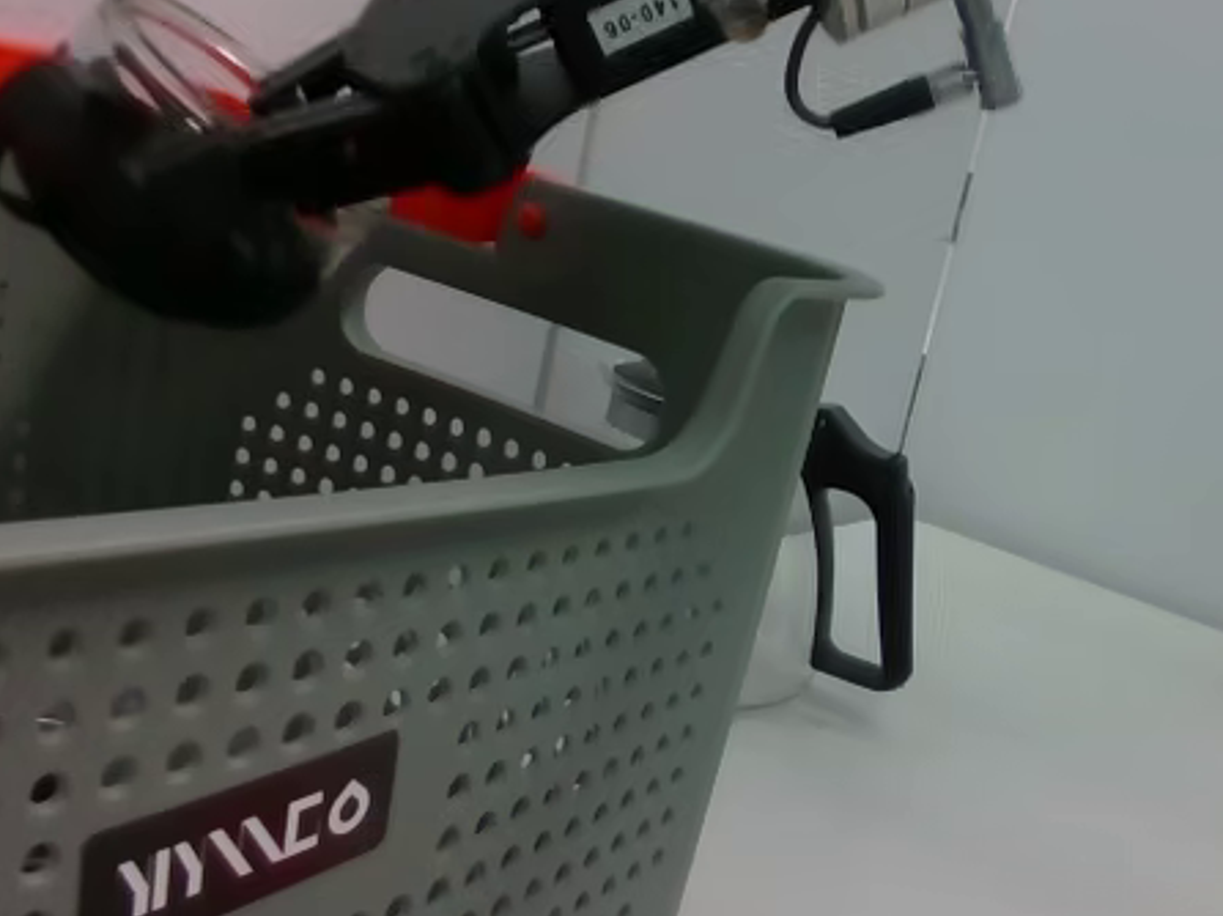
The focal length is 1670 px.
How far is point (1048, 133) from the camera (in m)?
0.98
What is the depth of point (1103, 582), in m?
0.99
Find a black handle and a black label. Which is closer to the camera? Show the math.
Black handle: at (848, 462), depth ≈ 62.4 cm
Black label: at (201, 859), depth ≈ 24.8 cm
Depths: 24.8 < 62.4
Closer: black label
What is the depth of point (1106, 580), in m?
0.99
